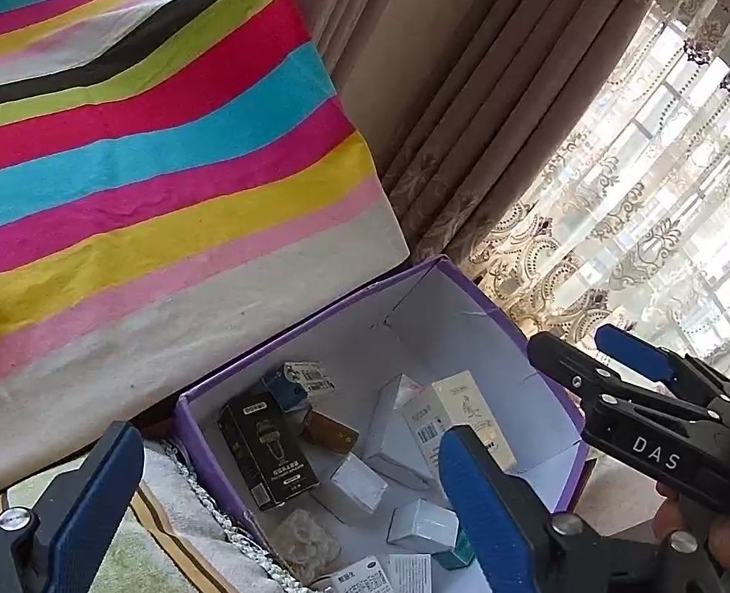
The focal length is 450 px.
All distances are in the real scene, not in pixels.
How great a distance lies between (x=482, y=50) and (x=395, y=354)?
740 millimetres

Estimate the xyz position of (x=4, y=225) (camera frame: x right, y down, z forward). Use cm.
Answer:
(-24.0, -5.1, 23.2)

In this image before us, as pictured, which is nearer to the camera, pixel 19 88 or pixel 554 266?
pixel 19 88

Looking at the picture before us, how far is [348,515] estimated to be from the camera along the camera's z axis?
13.00 inches

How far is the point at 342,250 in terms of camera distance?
38.1cm

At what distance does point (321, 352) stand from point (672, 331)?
0.980 metres

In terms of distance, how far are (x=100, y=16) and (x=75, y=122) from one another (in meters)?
0.193

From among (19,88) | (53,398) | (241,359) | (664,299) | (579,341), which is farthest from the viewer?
(579,341)

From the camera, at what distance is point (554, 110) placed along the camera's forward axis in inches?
32.89

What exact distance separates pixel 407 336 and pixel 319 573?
27.5 centimetres

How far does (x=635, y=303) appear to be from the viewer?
0.963 meters

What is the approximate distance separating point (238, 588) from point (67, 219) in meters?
0.262

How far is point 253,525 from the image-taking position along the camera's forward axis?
0.664 feet

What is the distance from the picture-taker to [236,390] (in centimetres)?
30.6

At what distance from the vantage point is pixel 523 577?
67 mm

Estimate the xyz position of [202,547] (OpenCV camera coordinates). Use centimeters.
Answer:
(-6.3, 10.3, 15.5)

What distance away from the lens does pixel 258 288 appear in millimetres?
311

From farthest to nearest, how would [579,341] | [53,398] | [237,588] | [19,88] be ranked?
1. [579,341]
2. [19,88]
3. [53,398]
4. [237,588]

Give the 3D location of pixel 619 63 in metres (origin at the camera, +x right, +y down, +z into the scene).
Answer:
(0.596, -0.514, 0.805)

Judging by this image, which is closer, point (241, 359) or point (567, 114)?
point (241, 359)

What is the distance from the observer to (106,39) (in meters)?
0.391

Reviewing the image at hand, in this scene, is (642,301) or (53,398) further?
(642,301)

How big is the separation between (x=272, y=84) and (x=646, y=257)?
0.884 meters
